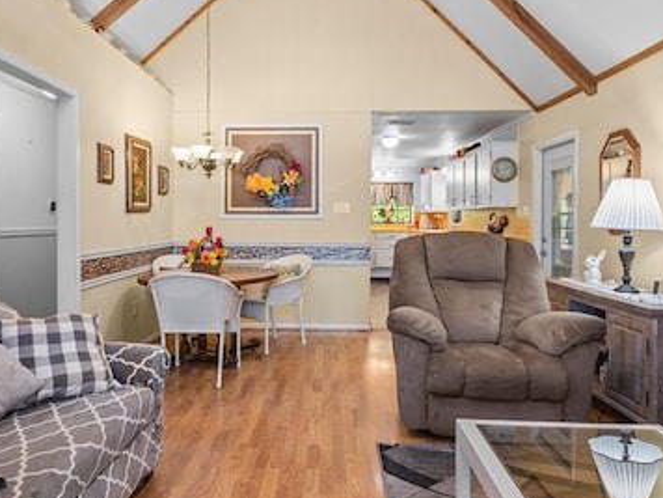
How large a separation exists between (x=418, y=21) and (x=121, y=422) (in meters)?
5.17

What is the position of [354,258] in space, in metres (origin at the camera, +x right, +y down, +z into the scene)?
(0.24, 0.10, 6.20)

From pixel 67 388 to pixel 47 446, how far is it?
499 millimetres

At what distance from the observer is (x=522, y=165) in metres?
6.57

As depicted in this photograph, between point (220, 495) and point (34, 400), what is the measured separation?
0.87 m

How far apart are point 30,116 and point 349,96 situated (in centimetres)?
308

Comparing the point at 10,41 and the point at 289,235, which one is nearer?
the point at 10,41

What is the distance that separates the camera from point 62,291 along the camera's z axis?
3.94 m

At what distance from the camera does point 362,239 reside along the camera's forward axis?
20.4 ft

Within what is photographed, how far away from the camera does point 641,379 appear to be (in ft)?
10.2

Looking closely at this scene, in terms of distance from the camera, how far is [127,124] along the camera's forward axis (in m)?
4.87

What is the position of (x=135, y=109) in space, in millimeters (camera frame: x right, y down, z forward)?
(-1761, -1250, 5053)

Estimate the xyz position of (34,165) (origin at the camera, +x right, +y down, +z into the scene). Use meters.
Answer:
(-2.59, -0.73, 4.91)

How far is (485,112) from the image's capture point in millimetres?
6248

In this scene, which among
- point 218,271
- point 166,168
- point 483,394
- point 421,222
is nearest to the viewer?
point 483,394

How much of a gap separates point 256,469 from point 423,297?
140 cm

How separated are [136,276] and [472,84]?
389 cm

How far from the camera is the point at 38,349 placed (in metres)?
2.35

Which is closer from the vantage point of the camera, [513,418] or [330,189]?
[513,418]

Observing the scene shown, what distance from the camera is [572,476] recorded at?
72.5 inches

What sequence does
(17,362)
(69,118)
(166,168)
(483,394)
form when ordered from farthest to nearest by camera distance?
(166,168) > (69,118) > (483,394) > (17,362)

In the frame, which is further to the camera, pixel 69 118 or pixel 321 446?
pixel 69 118

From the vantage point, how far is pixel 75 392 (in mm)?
2327
